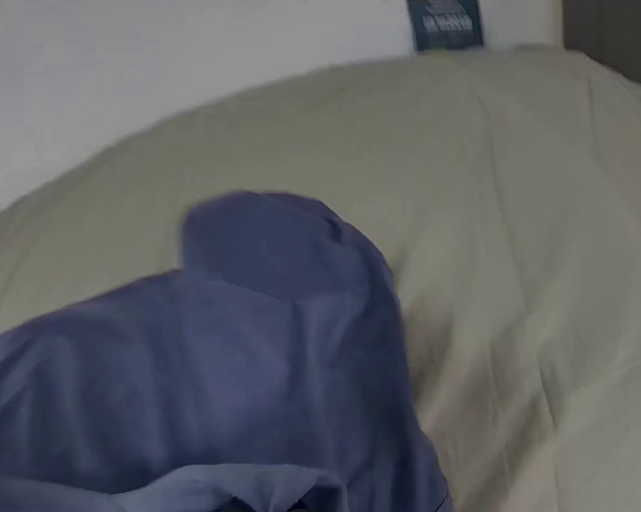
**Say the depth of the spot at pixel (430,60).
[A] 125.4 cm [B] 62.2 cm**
[B] 62.2 cm

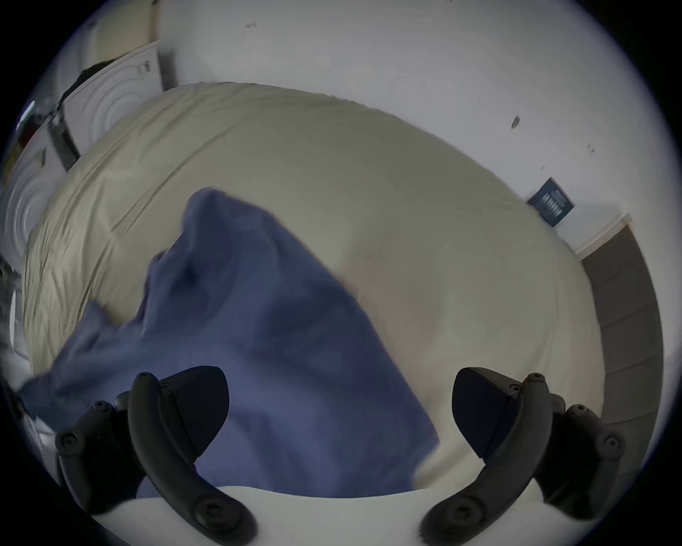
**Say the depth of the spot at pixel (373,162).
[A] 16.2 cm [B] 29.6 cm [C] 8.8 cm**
[B] 29.6 cm

